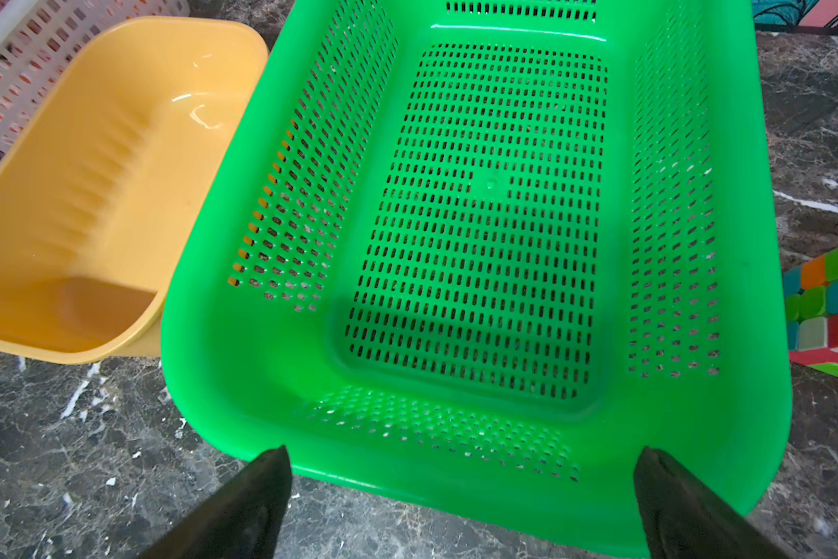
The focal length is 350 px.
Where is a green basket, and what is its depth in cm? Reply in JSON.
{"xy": [469, 304], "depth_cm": 24.7}
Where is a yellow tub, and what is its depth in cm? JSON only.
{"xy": [81, 217], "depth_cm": 27.6}
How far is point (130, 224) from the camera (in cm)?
29.2
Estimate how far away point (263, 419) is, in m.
0.148
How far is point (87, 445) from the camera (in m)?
0.241
